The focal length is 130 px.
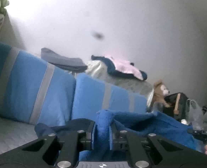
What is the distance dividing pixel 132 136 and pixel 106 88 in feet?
2.266

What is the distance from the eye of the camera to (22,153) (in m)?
0.059

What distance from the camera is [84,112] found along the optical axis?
0.679m

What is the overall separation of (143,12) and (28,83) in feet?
3.843

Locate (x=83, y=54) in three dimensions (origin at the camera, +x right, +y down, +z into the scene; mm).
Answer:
(-148, -219, 956)

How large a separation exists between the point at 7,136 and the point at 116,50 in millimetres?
976

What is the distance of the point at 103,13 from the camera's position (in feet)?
3.138

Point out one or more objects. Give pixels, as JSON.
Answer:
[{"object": "blue fleece garment", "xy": [146, 124]}]

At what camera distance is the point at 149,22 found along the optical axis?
1.155 meters

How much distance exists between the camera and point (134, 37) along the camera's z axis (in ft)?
3.679

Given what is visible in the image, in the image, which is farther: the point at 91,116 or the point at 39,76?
the point at 91,116

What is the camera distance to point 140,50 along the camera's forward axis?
1.166 meters

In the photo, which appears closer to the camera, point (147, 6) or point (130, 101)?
point (130, 101)

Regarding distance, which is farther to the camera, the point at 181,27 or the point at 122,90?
the point at 181,27

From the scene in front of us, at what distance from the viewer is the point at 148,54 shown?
47.73 inches

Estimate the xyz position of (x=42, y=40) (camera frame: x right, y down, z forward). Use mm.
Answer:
(-420, -306, 797)

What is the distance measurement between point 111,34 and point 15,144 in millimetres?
993

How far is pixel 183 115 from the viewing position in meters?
1.096
